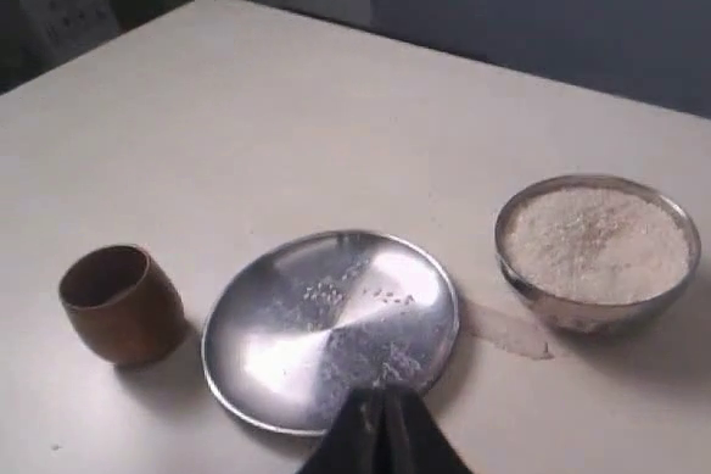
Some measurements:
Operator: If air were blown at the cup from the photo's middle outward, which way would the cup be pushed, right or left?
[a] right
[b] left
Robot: [b]
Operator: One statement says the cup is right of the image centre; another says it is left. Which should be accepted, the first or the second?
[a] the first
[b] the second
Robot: [b]
